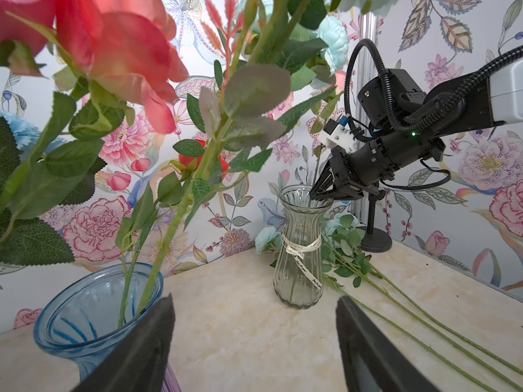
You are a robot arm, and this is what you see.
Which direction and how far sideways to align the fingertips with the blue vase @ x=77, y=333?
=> left: 16.3cm
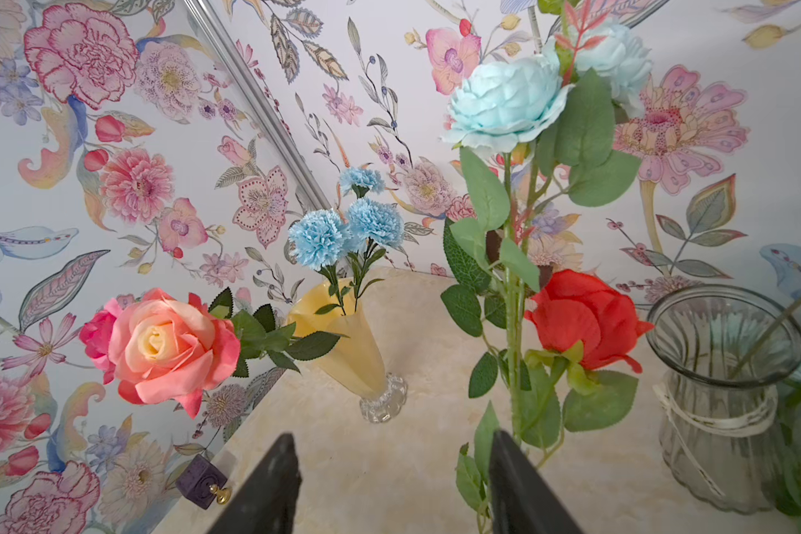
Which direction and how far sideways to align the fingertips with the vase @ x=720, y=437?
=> right: 28.8cm
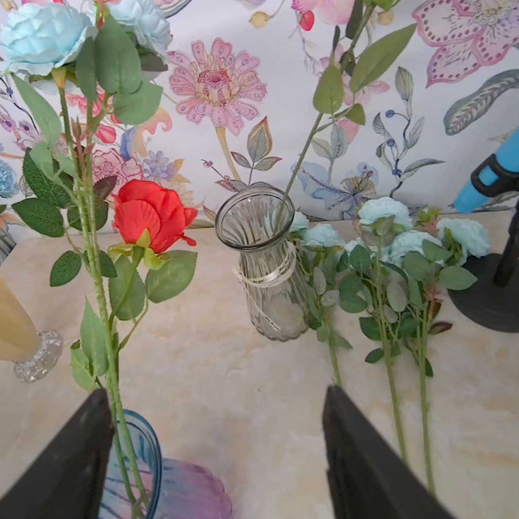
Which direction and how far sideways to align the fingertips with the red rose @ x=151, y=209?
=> left: 5.8cm
